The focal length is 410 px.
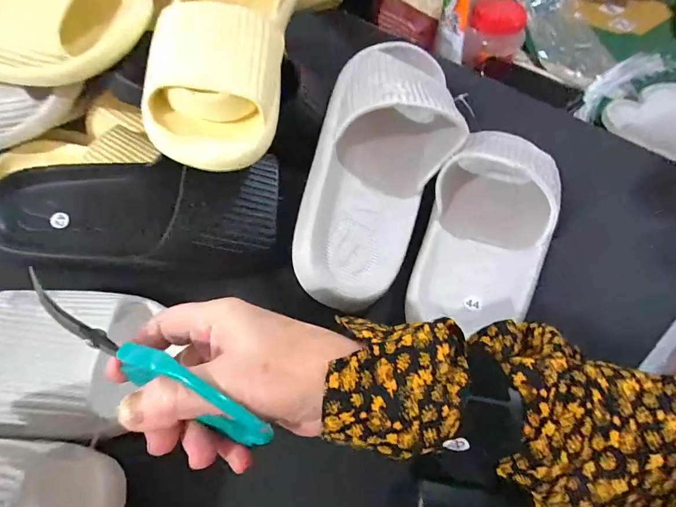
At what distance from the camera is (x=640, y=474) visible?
201 mm

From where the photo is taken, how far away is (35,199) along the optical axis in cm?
33.4

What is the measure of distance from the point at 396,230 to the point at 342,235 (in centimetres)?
5.0

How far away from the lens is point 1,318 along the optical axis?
0.856ft

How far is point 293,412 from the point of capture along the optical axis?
0.641 ft

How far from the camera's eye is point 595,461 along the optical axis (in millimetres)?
210

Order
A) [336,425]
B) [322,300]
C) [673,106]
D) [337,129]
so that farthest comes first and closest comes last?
[673,106], [337,129], [322,300], [336,425]

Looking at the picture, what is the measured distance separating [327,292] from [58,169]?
9.81 inches

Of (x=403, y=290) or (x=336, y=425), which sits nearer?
(x=336, y=425)

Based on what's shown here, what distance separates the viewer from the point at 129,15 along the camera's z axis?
0.351 meters

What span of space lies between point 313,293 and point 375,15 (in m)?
0.668

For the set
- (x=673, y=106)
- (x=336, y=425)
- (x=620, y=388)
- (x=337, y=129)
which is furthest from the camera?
(x=673, y=106)

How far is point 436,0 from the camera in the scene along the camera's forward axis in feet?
2.175

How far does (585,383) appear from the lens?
219 mm

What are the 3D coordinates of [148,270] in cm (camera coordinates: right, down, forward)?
(-15.4, 1.3, 33.6)

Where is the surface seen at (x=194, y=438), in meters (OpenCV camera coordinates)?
(-0.074, 0.096, 0.214)

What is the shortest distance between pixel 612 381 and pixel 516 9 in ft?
2.198

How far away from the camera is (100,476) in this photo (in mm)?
241

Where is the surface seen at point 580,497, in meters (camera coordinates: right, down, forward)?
(0.123, 0.124, 0.211)

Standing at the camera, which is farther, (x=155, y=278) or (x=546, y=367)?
(x=155, y=278)

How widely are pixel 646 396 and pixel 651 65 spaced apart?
34.98 inches

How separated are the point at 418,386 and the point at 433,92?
0.898 ft

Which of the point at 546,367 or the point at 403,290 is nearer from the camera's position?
the point at 546,367
